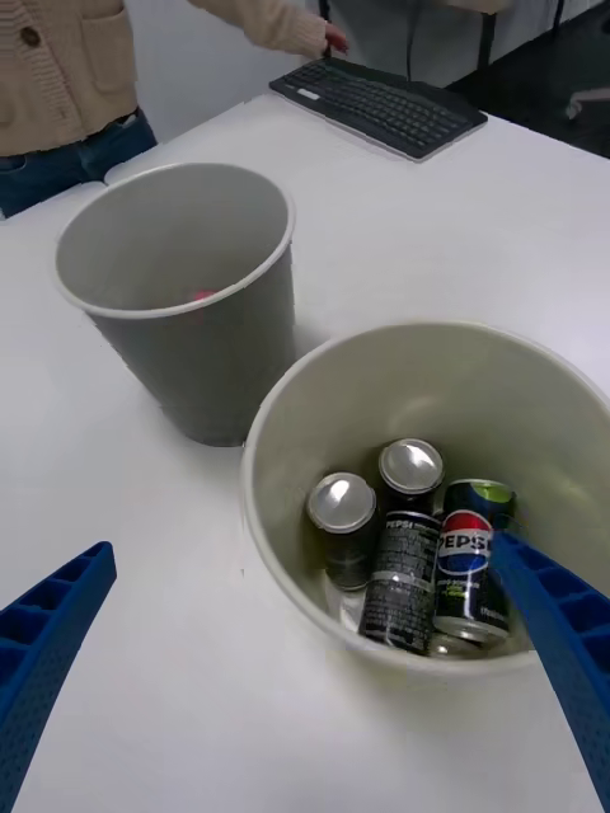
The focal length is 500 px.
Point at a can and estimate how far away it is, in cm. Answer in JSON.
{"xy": [399, 602], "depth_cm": 34.4}
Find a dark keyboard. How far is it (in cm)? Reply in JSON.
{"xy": [413, 120], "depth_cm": 87.9}
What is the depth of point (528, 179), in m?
0.770
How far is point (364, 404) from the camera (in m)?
0.368
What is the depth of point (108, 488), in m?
0.540
